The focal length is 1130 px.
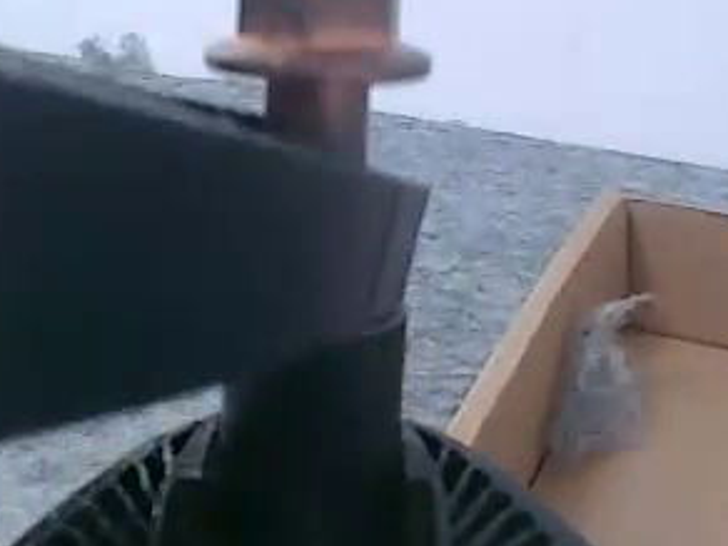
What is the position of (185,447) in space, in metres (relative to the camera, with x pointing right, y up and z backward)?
(-0.019, -0.018, -0.120)

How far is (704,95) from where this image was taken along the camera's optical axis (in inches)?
18.33

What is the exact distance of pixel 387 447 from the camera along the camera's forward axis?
0.372 ft

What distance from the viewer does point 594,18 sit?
46.9 centimetres

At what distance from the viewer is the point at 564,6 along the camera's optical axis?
0.472 m

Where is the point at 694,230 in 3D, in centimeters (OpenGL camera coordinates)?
(9.9, 1.3, -33.9)

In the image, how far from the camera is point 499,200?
444 mm

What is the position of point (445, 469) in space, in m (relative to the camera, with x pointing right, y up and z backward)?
(0.008, -0.020, -0.118)

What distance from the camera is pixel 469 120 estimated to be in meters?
0.514

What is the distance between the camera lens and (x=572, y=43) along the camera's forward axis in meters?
0.478

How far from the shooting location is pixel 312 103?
4.08 inches

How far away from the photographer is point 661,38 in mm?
462
